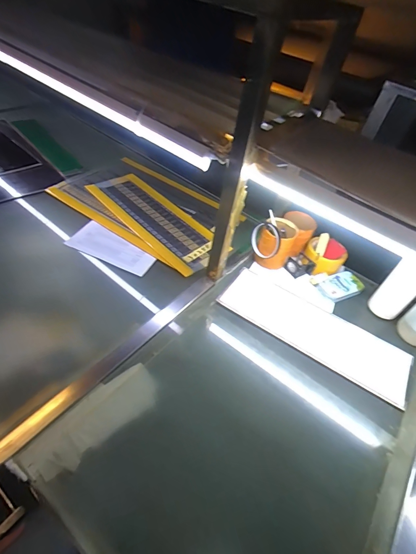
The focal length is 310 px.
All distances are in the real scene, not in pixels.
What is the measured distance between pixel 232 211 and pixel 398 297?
423 millimetres

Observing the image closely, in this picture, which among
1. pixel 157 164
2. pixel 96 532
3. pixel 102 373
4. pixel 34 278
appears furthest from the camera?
pixel 157 164

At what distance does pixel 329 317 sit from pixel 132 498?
51.0 cm

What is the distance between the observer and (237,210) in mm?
590

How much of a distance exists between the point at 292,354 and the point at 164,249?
15.27 inches

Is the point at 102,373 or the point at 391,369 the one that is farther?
the point at 391,369

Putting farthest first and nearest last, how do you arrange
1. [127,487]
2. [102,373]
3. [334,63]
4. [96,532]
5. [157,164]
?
[157,164] > [334,63] > [102,373] > [127,487] > [96,532]

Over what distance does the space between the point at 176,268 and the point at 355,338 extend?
0.423 meters

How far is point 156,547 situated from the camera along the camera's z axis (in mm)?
414

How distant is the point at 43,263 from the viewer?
734 millimetres

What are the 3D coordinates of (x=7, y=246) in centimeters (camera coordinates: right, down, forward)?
(-47.5, -7.1, 73.0)

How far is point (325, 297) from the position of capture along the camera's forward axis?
2.382 ft

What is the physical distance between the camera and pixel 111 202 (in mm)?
865

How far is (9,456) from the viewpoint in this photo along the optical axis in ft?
1.426

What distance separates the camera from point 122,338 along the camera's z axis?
0.584m

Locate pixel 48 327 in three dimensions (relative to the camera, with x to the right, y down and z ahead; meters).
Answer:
(-0.327, 0.103, 0.631)

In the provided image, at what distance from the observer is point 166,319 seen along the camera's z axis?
2.053ft

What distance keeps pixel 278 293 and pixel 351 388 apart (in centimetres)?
25.0

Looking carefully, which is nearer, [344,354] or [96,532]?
[96,532]

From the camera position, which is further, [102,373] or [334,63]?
[334,63]

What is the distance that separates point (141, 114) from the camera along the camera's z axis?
0.592 m

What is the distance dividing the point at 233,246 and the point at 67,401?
1.727ft

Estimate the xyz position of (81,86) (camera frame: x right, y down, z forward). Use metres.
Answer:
(-0.266, -0.401, 0.649)
